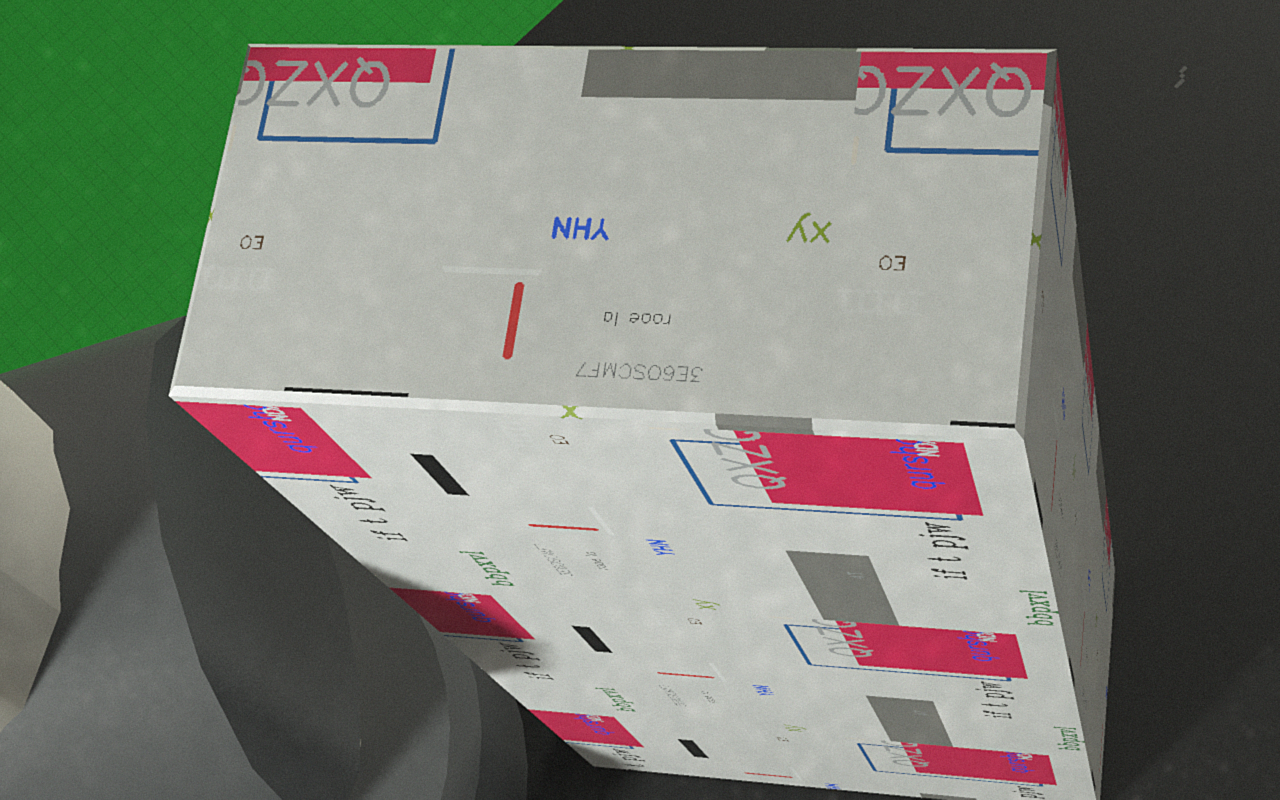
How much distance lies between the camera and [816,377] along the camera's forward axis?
0.206m

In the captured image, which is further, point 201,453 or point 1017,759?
point 1017,759

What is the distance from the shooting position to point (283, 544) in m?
0.306

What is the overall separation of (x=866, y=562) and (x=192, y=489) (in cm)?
8.7

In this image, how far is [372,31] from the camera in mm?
1303

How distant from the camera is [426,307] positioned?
218 mm

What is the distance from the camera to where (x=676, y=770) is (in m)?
0.372

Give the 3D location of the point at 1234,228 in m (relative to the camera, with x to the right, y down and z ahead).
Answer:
(0.104, -0.030, 0.389)

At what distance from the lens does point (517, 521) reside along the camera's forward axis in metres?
0.247

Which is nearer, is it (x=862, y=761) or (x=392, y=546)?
(x=392, y=546)

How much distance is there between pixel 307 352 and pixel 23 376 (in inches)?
3.26

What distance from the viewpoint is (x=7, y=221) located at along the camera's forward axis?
1.313 m

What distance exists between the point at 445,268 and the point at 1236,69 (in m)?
0.225

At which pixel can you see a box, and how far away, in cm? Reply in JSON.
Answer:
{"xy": [689, 391], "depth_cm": 20.8}

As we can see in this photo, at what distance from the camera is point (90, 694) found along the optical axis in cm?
26.2

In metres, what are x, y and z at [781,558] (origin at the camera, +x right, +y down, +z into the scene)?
(0.016, 0.018, 0.246)

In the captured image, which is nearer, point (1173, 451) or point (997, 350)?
point (997, 350)

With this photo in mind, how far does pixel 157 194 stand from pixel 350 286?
111.0 cm
